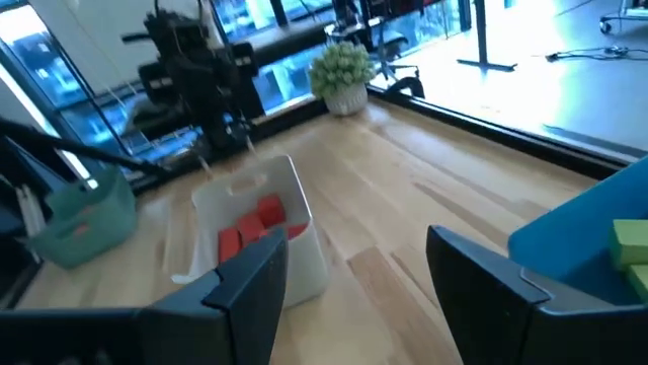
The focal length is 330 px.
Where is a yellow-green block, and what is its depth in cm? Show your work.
Position in the image: (629, 242)
Endpoints: (629, 219), (629, 265)
Span in the image = 265 - 219 = 46 px
Real span ~ 3.6 cm
Distance = focal length * real span / span in the image = 330 * 3.6 / 46 = 25.8 cm
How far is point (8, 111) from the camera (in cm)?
288.7
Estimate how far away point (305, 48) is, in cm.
112.8
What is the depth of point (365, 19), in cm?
240.3
